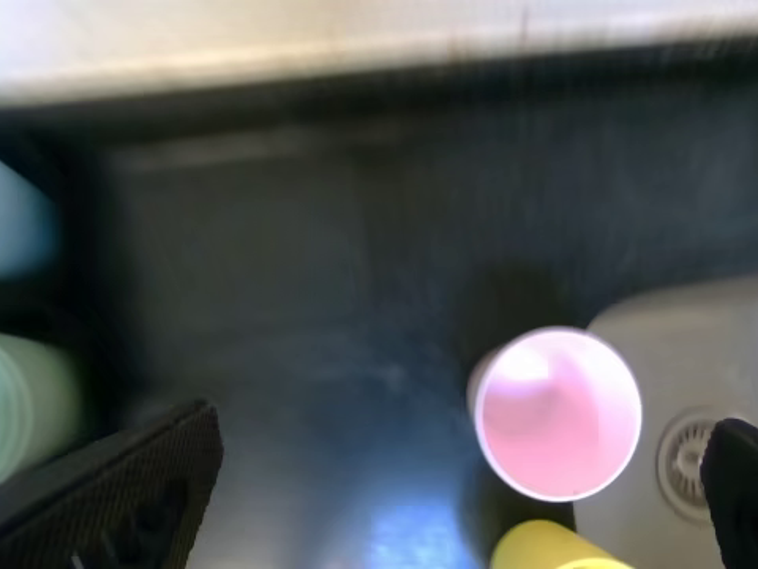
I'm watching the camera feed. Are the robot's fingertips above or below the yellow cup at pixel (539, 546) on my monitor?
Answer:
Above.
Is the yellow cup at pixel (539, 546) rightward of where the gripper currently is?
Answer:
Yes.
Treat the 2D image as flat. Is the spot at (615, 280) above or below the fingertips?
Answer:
Above.
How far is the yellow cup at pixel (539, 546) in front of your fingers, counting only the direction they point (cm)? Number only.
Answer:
10.2
